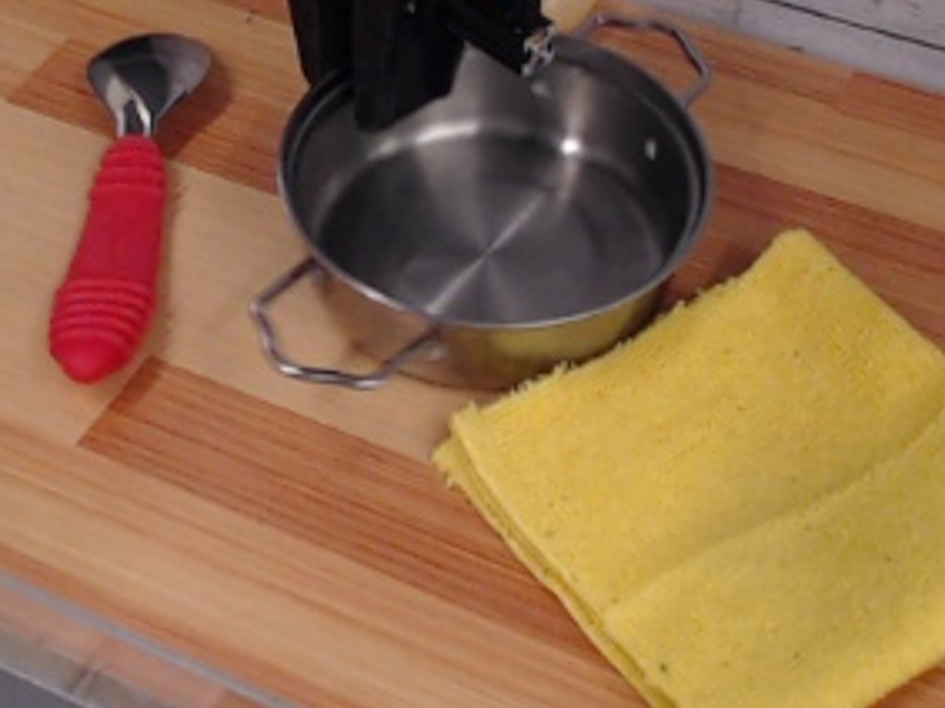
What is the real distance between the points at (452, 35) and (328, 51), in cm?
3.2
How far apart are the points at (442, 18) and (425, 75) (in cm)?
3.1
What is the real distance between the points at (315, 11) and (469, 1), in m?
0.049
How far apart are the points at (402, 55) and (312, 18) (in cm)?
3.1
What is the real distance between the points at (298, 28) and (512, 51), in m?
0.068
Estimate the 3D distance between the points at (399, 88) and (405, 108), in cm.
1.7
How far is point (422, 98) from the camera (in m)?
0.496
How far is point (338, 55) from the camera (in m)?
0.501
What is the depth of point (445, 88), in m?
0.498
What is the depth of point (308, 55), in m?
0.496
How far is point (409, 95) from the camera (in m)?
0.491
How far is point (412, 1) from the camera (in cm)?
45.8
